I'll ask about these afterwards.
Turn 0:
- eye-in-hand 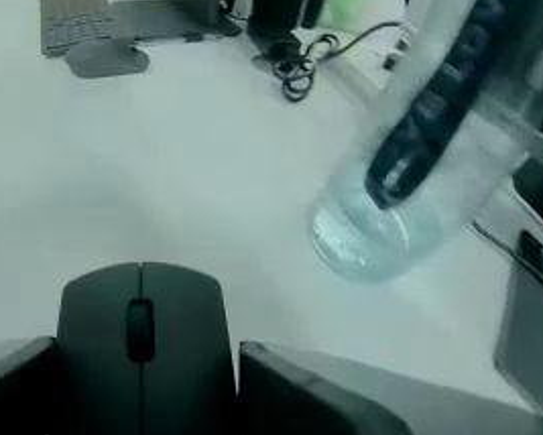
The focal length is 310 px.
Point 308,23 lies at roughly 49.4 cm from the camera.
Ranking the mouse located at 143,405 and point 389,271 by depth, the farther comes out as point 389,271.
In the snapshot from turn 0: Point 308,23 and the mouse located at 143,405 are 57.4 cm apart.
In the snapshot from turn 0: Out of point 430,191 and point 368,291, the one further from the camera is point 368,291.
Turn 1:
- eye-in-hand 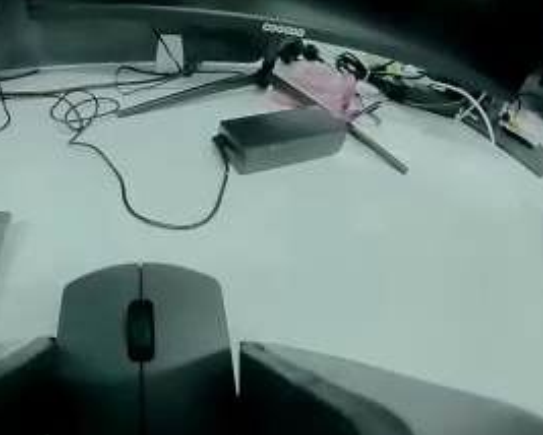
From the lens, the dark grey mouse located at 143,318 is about 8.5 cm away.
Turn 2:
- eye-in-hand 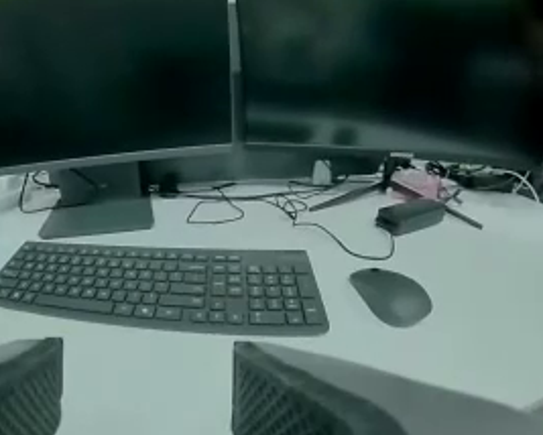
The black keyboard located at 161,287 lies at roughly 33.9 cm from the camera.
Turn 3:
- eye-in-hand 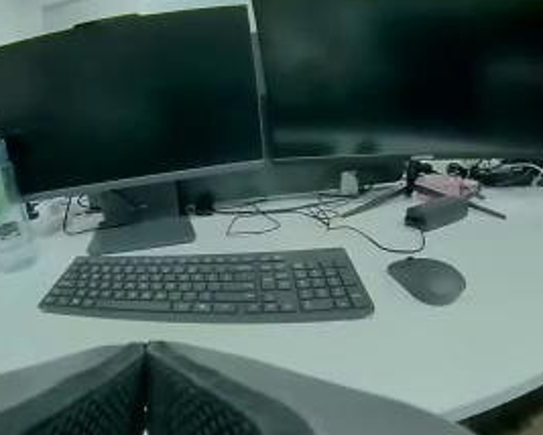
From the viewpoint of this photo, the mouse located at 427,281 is 38.8 cm away.
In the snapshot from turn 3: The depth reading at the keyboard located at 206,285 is 38.8 cm.
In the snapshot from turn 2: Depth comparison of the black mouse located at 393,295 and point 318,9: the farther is point 318,9.
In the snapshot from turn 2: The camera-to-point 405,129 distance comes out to 58.8 cm.
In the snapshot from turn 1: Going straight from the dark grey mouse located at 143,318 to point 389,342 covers 17.5 cm.
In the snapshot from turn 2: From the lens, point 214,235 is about 50.4 cm away.
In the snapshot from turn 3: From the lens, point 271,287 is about 38.7 cm away.
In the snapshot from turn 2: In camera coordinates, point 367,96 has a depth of 56.3 cm.
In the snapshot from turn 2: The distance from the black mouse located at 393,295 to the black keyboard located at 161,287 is 26.8 cm.
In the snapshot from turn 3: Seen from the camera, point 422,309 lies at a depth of 36.9 cm.
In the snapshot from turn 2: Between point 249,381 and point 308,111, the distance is 55.4 cm.
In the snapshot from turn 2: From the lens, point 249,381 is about 9.5 cm away.
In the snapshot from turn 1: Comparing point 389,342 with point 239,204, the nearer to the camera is point 389,342.
